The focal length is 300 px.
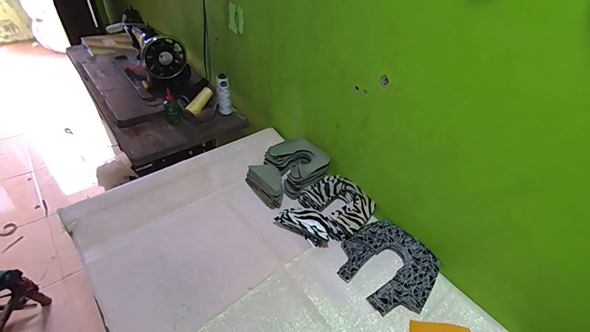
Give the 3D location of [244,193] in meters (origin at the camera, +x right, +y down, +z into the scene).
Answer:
(-0.134, 0.074, 0.806)

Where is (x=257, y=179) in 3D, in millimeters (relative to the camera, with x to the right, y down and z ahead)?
(-98, 34, 792)

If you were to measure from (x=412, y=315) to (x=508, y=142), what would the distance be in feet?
1.223

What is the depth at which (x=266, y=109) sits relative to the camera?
1058 millimetres

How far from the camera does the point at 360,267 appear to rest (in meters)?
0.666

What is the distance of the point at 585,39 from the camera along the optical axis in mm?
371

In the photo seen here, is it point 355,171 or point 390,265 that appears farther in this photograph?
point 355,171

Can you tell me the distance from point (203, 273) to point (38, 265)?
1.339 m

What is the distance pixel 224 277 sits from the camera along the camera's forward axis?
0.635 meters

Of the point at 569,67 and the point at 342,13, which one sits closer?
the point at 569,67

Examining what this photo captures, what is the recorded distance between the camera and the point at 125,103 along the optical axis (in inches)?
42.62

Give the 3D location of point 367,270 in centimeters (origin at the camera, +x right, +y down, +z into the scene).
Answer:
(15.8, 22.8, 66.2)

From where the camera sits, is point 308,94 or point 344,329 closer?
point 344,329

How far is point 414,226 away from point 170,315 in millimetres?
547

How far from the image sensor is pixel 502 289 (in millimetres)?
585

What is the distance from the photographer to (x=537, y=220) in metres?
0.488

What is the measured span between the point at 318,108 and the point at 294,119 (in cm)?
14.9

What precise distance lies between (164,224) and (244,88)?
608 millimetres

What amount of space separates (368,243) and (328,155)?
270 mm

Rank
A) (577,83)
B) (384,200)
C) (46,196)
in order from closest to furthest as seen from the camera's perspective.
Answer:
(577,83) → (384,200) → (46,196)

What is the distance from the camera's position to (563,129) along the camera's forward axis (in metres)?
0.419

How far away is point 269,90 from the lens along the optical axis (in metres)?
1.032

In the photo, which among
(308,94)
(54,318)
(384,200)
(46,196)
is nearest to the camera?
(384,200)
